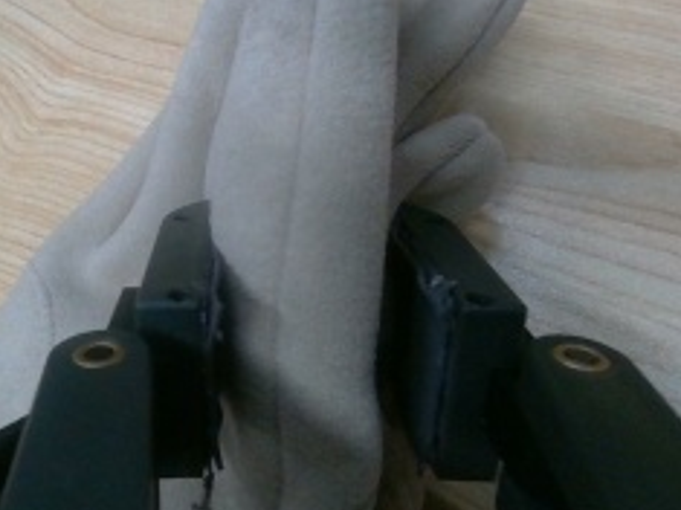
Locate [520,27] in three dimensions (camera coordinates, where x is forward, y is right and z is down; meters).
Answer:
(0.140, 0.038, -0.049)

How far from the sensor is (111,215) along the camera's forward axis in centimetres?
13.1

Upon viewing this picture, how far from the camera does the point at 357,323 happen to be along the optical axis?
80 mm

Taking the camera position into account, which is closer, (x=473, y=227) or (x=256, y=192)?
(x=256, y=192)

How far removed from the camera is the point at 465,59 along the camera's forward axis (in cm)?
11.3

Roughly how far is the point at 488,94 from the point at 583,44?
23 millimetres

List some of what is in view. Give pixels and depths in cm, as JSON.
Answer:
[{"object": "glove", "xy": [323, 99], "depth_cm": 8.0}]

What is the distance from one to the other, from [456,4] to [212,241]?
6.2cm

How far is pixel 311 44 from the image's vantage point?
8.1cm

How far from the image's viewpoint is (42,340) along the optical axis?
11.8cm

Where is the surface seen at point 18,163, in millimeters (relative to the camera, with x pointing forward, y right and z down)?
(153, -84, -24)

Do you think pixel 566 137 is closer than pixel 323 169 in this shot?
No

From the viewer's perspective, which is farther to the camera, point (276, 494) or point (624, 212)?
point (624, 212)

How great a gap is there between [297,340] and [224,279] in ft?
0.044

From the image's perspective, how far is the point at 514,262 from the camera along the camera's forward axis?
12.0 cm

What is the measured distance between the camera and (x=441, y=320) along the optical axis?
0.247 ft

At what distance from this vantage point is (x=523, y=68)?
0.446ft

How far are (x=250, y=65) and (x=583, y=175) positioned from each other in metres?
0.070
